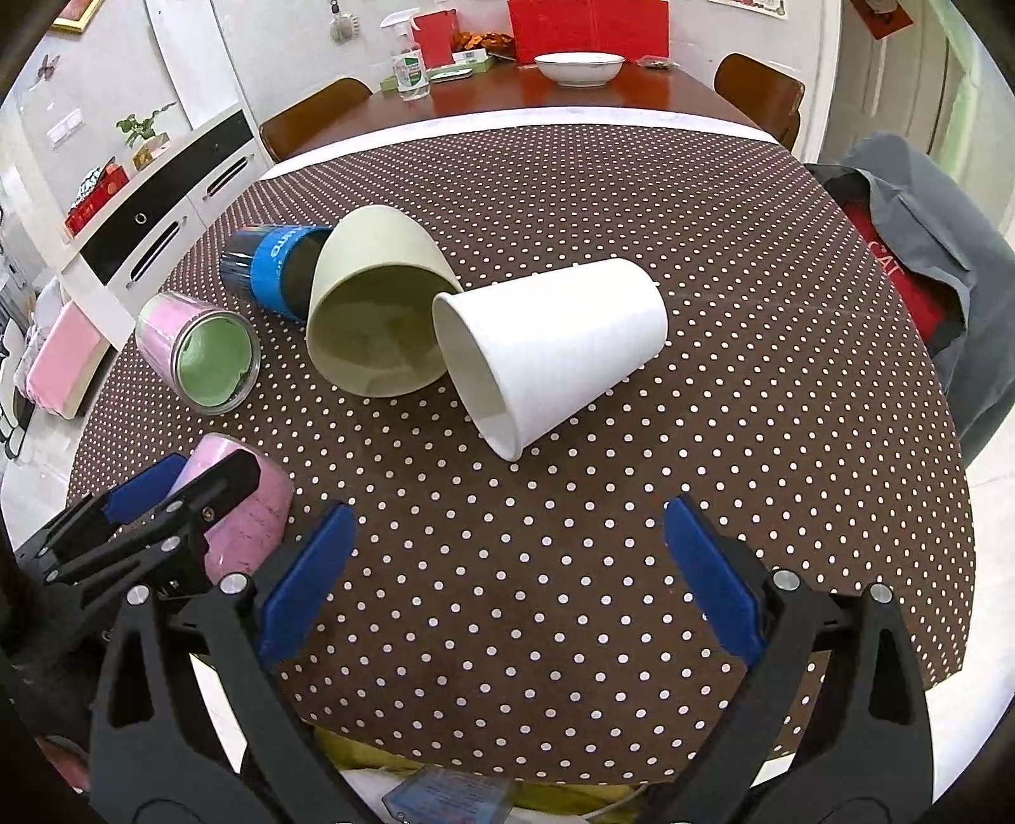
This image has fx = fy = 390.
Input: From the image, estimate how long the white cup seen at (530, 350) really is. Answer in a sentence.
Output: I make the white cup seen at (530, 350) about 10.4 cm.
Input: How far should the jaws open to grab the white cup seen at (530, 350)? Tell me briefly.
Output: Best guess: 5.8 cm.
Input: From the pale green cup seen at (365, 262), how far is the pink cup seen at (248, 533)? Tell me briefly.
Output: Close to 12.5 cm.
